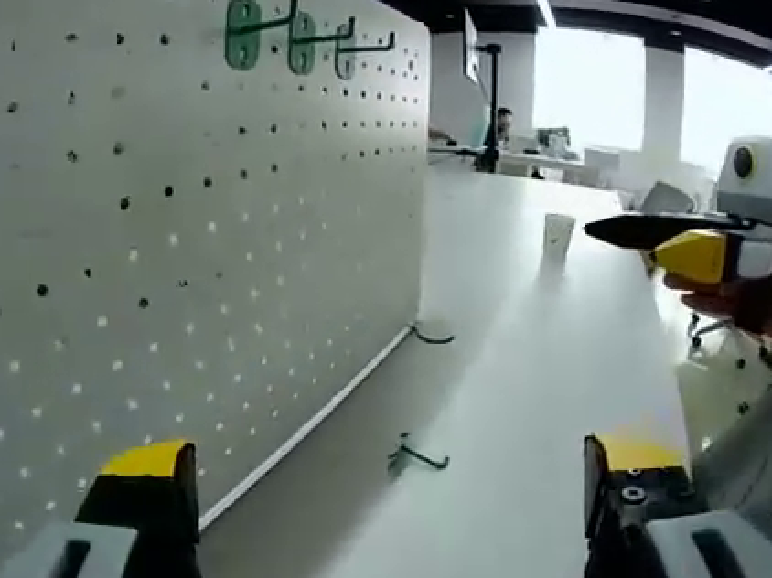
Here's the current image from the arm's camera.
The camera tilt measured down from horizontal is 25 deg.
